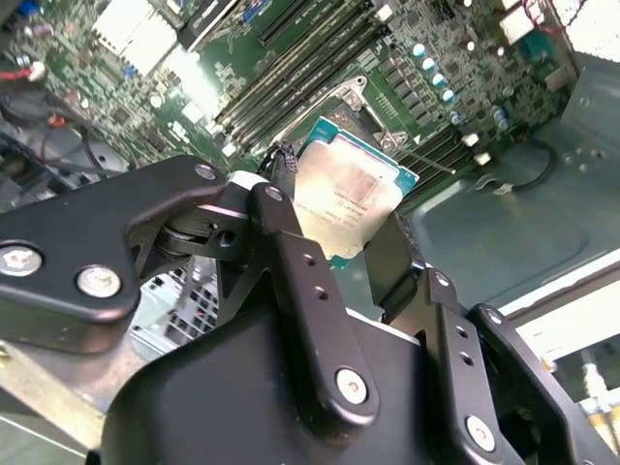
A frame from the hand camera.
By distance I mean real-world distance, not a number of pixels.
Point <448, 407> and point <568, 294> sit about 0.168 m from each other.
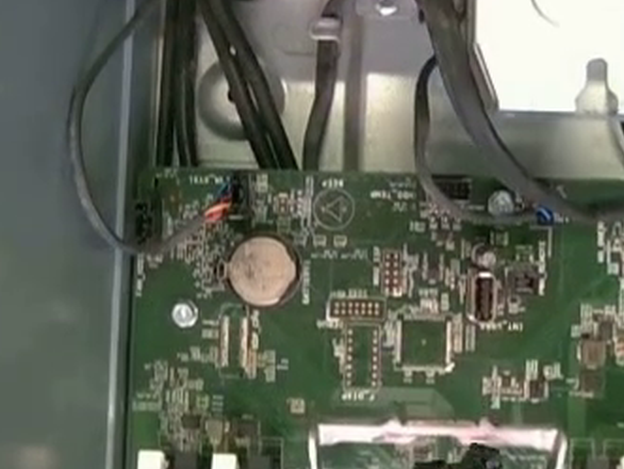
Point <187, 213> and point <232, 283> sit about 0.026 m from each other.
